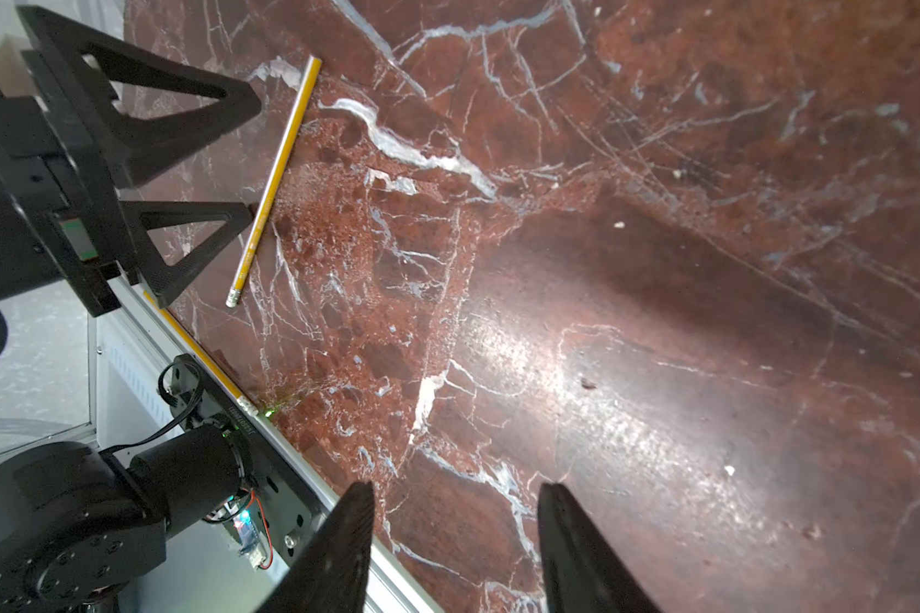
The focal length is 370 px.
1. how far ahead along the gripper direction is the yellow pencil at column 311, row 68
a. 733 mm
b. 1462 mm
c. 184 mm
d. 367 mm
c
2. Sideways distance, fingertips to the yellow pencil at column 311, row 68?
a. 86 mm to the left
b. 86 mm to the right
a
